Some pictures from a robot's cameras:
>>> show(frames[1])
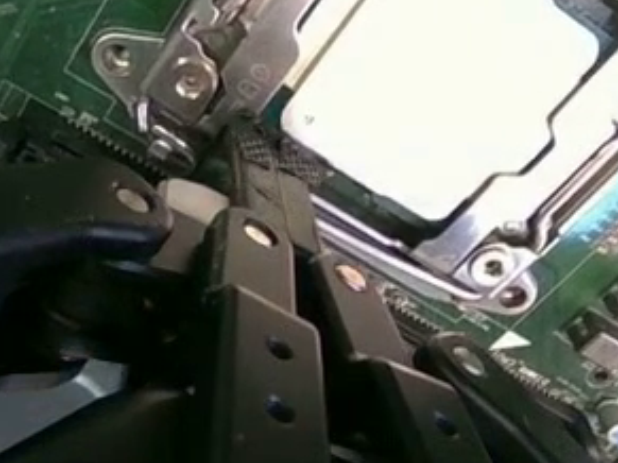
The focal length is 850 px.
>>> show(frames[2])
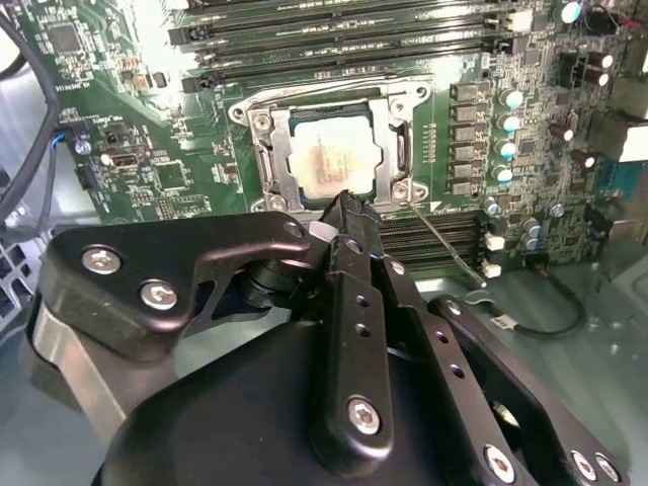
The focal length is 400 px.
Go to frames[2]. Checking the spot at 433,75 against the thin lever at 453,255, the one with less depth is the spot at 433,75.
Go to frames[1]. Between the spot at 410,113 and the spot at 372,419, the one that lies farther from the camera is the spot at 410,113.
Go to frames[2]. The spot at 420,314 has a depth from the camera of 10 centimeters.
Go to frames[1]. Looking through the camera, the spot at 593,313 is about 18 centimeters away.
